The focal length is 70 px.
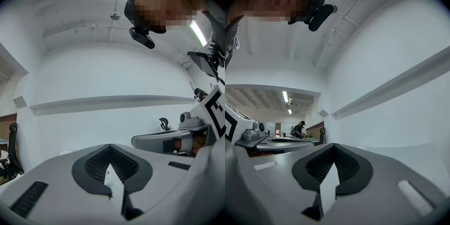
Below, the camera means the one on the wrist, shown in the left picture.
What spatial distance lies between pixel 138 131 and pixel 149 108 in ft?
1.60

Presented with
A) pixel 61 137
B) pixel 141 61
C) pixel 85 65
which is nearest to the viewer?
pixel 61 137

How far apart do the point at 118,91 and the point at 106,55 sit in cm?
88.0

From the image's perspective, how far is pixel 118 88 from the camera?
0.96 metres

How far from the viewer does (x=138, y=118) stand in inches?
43.09

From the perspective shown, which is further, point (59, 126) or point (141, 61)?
point (141, 61)

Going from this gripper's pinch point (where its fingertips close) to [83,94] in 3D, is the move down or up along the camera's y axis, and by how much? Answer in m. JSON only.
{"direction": "up", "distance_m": 0.312}

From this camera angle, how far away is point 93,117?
986 millimetres

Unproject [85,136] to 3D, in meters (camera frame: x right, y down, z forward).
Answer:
(-0.402, 0.368, 0.912)

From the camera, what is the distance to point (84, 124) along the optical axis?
94.2 centimetres

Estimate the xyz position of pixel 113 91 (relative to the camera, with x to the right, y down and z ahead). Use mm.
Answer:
(18, -312, 941)

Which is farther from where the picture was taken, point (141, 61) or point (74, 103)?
point (141, 61)

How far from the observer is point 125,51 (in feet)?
3.98

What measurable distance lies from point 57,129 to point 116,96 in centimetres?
107.3

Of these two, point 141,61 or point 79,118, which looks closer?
point 79,118

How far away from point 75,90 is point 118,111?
0.75 meters

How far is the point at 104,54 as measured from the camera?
109.8 centimetres

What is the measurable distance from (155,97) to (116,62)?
992 millimetres

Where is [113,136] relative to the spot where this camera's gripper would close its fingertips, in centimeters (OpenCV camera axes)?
(1.0, 32.0, 86.8)

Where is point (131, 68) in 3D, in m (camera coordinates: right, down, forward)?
(0.360, -0.825, 1.102)

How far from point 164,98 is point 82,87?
5.339 ft

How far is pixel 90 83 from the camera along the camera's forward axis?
3.007 feet

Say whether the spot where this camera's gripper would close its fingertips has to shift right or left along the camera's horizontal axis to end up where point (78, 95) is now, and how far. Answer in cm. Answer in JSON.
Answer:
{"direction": "left", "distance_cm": 47.8}

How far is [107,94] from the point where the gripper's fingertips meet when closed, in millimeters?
868

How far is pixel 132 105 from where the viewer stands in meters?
1.12

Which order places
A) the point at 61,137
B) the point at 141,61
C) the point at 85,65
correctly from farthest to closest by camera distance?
the point at 141,61, the point at 85,65, the point at 61,137

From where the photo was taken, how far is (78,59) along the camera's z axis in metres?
0.99
